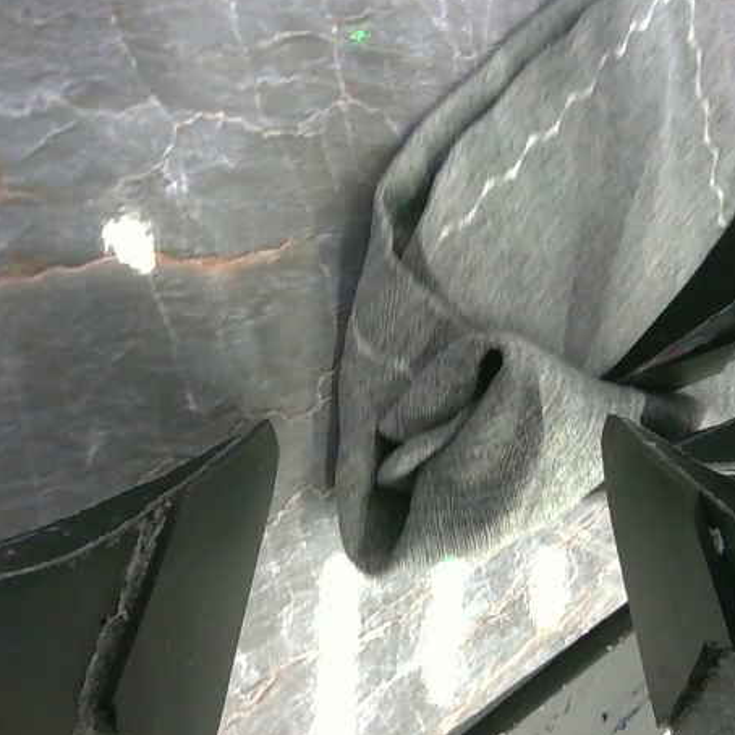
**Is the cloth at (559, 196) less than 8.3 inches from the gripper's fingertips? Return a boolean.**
True

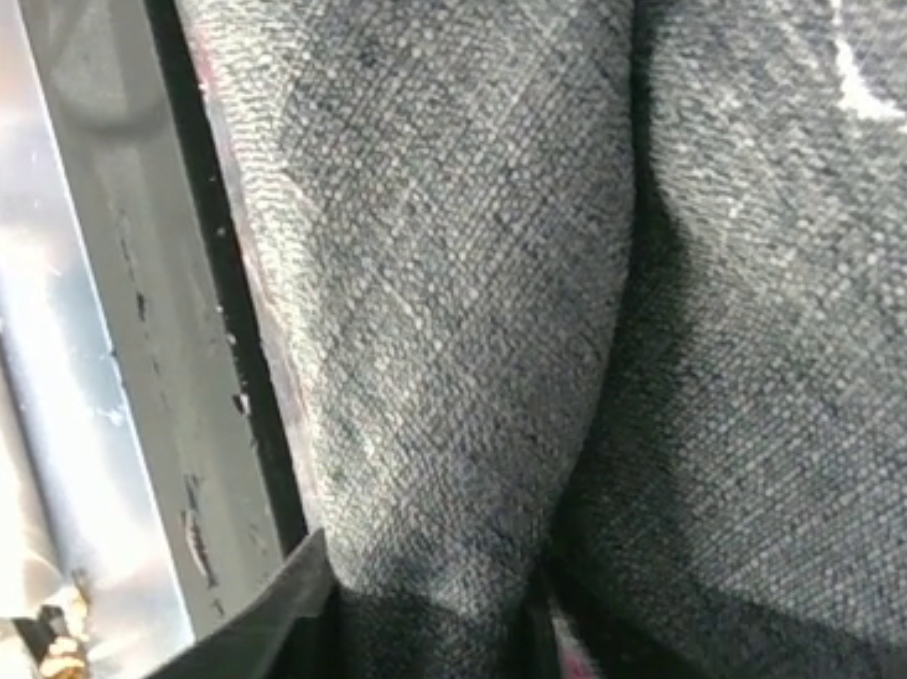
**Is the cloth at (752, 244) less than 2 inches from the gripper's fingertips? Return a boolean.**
False

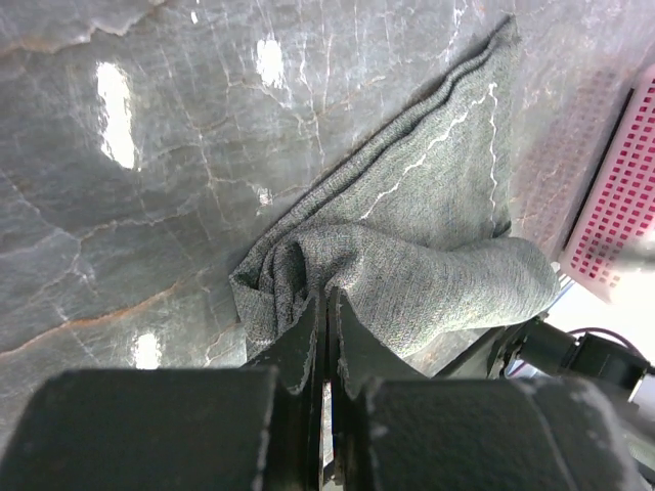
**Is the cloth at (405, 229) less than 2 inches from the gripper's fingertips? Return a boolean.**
False

